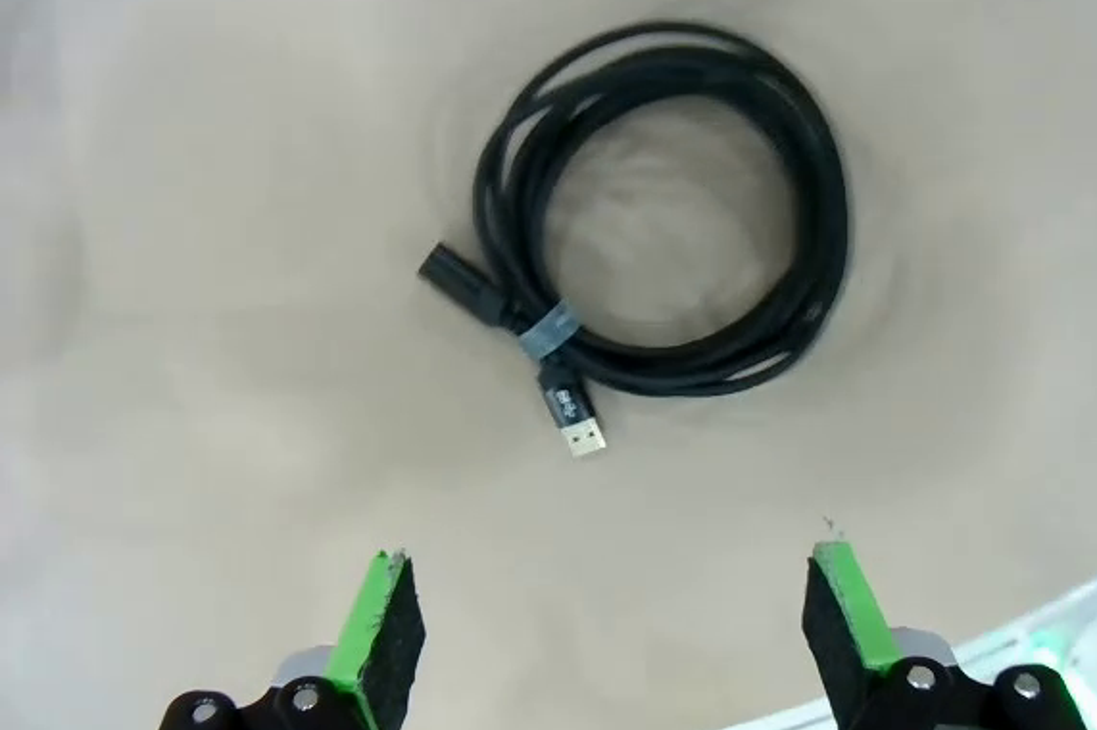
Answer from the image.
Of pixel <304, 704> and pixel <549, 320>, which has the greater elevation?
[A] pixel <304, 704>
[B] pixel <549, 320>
[A]

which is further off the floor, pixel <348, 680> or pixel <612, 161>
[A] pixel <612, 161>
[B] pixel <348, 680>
[B]

